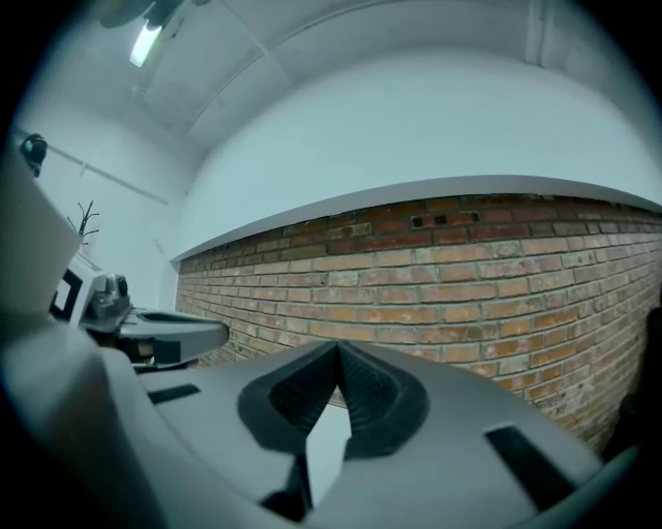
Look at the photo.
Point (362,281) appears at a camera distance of 49.8 centimetres.
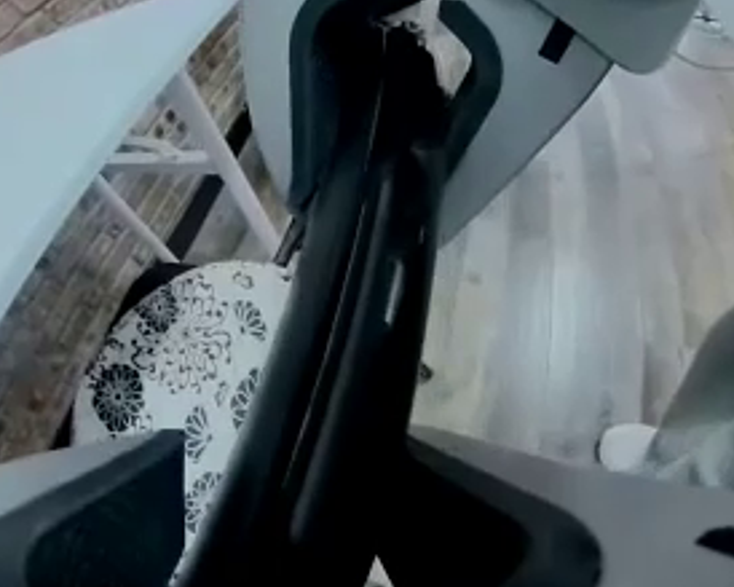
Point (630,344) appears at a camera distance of 83.5 centimetres.
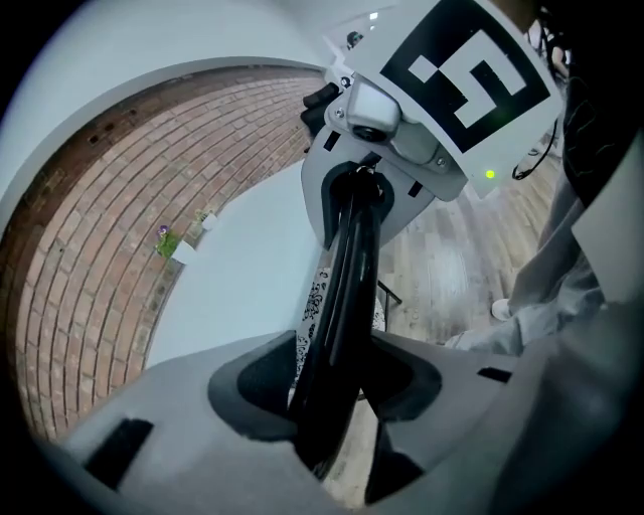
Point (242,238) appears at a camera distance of 27.7 centimetres.
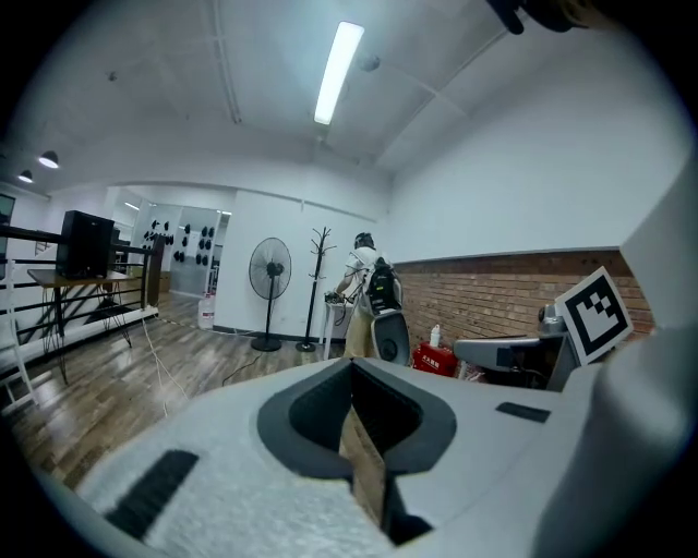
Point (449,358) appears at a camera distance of 123.4 centimetres.
